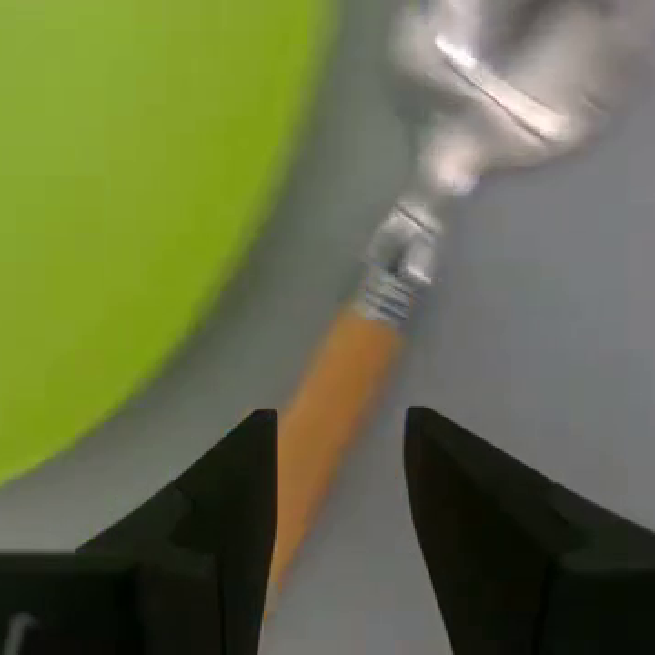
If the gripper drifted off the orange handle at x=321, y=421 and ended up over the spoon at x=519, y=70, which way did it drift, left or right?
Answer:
right
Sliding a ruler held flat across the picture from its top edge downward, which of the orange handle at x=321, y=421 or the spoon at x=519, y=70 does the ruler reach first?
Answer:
the spoon
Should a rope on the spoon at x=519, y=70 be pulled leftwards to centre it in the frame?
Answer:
yes
